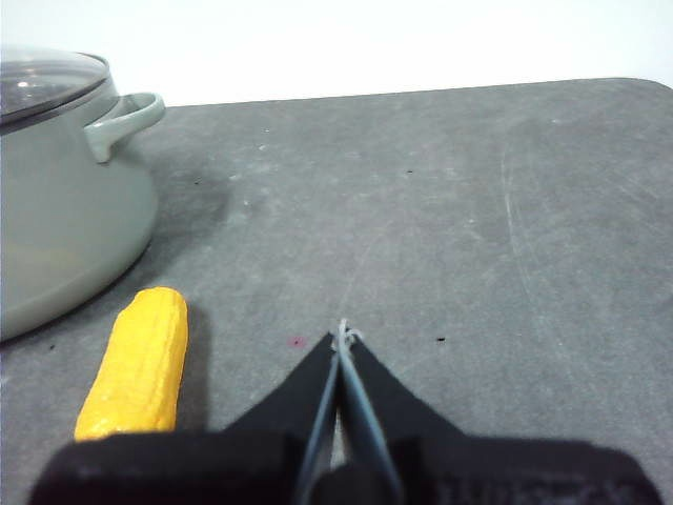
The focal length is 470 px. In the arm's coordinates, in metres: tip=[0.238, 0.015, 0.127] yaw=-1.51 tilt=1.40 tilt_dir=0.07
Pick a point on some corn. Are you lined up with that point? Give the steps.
Corn: at (138, 363)
Going straight down, the gripper lands: below the image
Error right in the image ≈ -0.107 m
Error up in the image ≈ 0.085 m
Image right, in the arm's axes = (cos(yaw), sin(yaw)) = (cos(-1.51), sin(-1.51)) = (0.061, -0.998)
Image up, in the arm's axes = (-sin(yaw), cos(yaw)) = (0.998, 0.061)
Move = error right × image right + error up × image up = -0.107 × (0.061, -0.998) + 0.085 × (0.998, 0.061) = (0.078, 0.112) m
Goal = tip + move = (0.238, 0.015) + (0.078, 0.112) = (0.316, 0.127) m
Length of the move = √(0.078² + 0.112²) = 0.136 m
Lined up (within 0.02 m)? 0.136 ≥ 0.02, so no
